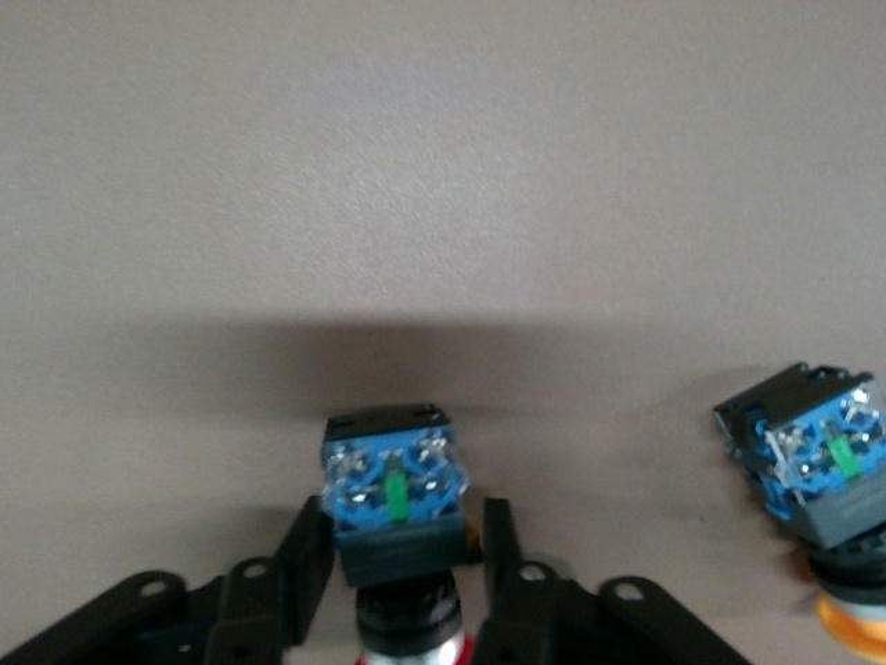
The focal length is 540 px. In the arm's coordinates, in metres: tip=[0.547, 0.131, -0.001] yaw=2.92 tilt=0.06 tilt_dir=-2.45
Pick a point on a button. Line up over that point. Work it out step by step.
Button: at (393, 506)
Where the gripper would land: (411, 529)
Gap right in the image: about -0.003 m
Gap up in the image: about 0.019 m
Image right, in the arm's axes = (cos(yaw), sin(yaw)) = (cos(2.92), sin(2.92)) = (-0.976, 0.220)
Image up, in the arm's axes = (-sin(yaw), cos(yaw)) = (-0.220, -0.976)
Move = gap right * image right + gap up * image up = -0.003 * (-0.976, 0.220) + 0.019 * (-0.220, -0.976) = (-0.001, -0.019) m
Target = tip + move = (0.547, 0.131) + (-0.001, -0.019) = (0.546, 0.112) m
Distance to move = sqrt((-0.001)^2 + (-0.019)^2) = 0.019 m
Lined up to begin with (within 0.02 m)? 0.019 < 0.02, so yes
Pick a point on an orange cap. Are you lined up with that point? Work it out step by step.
Orange cap: at (854, 631)
Where the gripper would land: (411, 529)
Gap right in the image: about 0.131 m
Gap up in the image: about -0.030 m
Image right, in the arm's axes = (cos(yaw), sin(yaw)) = (cos(2.92), sin(2.92)) = (-0.976, 0.220)
Image up, in the arm's axes = (-sin(yaw), cos(yaw)) = (-0.220, -0.976)
Move = gap right * image right + gap up * image up = 0.131 * (-0.976, 0.220) + (-0.030) * (-0.220, -0.976) = (-0.121, 0.058) m
Target = tip + move = (0.547, 0.131) + (-0.121, 0.058) = (0.426, 0.189) m
Distance to move = sqrt((-0.121)^2 + 0.058^2) = 0.134 m
Lined up (within 0.02 m)? 0.134 >= 0.02, so no
